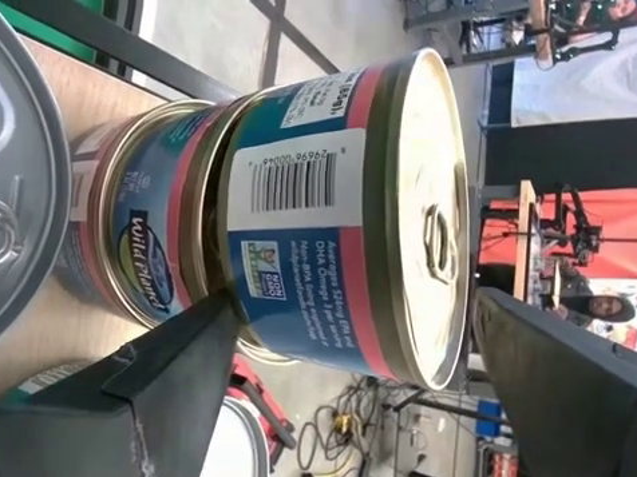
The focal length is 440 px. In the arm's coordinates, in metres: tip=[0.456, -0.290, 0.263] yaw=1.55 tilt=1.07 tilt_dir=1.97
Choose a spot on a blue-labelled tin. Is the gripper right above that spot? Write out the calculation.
Blue-labelled tin: pixel (146, 229)
Where the gripper would land: (365, 311)
Gap right in the picture ≈ -0.025 m
Gap up in the picture ≈ 0.021 m
Picture right, in the arm's axes = (cos(yaw), sin(yaw)) = (cos(1.55), sin(1.55)) = (0.021, 1.000)
Picture up, in the arm's axes = (-sin(yaw), cos(yaw)) = (-1.000, 0.021)
Move = gap right × picture right + gap up × picture up = -0.025 × (0.021, 1.000) + 0.021 × (-1.000, 0.021) = (-0.022, -0.025) m
Goal = tip + move = (0.456, -0.290) + (-0.022, -0.025) = (0.434, -0.315) m
Distance to move = √((-0.022)² + (-0.025)²) = 0.033 m
Lined up (within 0.02 m)? 0.033 ≥ 0.02, so no
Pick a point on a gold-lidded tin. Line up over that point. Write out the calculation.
Gold-lidded tin: pixel (353, 213)
Where the gripper would land: (365, 311)
Gap right in the picture ≈ -0.021 m
Gap up in the picture ≈ 0.024 m
Picture right, in the arm's axes = (cos(yaw), sin(yaw)) = (cos(1.55), sin(1.55)) = (0.021, 1.000)
Picture up, in the arm's axes = (-sin(yaw), cos(yaw)) = (-1.000, 0.021)
Move = gap right × picture right + gap up × picture up = -0.021 × (0.021, 1.000) + 0.024 × (-1.000, 0.021) = (-0.024, -0.020) m
Goal = tip + move = (0.456, -0.290) + (-0.024, -0.020) = (0.432, -0.310) m
Distance to move = √((-0.024)² + (-0.020)²) = 0.031 m
Already lined up (within 0.02 m)? 0.031 ≥ 0.02, so no
